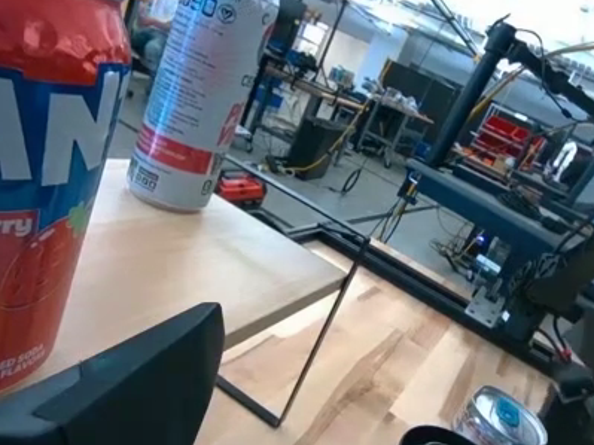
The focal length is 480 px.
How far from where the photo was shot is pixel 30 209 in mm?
132

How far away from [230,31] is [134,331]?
0.606 ft

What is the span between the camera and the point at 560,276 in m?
0.624

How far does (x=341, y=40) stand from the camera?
4.899m

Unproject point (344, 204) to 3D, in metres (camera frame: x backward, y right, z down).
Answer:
(-3.600, 0.366, -0.132)

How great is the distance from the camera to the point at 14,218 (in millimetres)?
130

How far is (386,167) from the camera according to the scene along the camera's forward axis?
5.036 metres

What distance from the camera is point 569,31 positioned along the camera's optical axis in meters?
4.067

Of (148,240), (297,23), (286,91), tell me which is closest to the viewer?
(148,240)

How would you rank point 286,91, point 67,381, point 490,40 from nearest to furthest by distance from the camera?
point 67,381 < point 490,40 < point 286,91

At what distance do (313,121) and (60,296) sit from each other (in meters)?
3.841

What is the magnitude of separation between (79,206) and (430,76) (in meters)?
4.987

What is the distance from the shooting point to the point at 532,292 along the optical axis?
0.685 metres

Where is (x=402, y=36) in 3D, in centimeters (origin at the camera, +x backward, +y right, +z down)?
(-478.3, 106.6, -185.9)

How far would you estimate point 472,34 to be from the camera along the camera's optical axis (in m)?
4.659

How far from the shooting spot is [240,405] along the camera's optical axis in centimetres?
41.0

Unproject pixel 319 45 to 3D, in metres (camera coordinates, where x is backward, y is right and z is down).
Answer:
(-4.763, 0.234, -1.721)

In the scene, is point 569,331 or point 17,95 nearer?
point 17,95

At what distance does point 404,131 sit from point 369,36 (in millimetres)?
1005

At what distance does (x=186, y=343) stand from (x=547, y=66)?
132.0cm

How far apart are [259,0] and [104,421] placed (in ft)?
0.926

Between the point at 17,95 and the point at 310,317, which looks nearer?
the point at 17,95

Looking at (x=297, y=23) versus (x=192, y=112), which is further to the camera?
(x=297, y=23)
